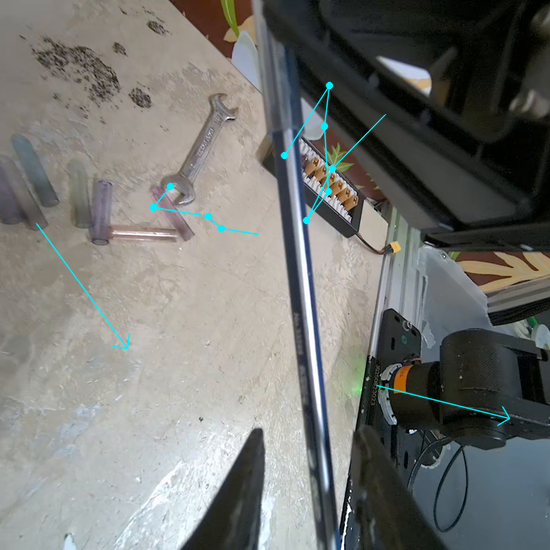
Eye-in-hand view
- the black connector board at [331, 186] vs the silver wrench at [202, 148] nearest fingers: the silver wrench
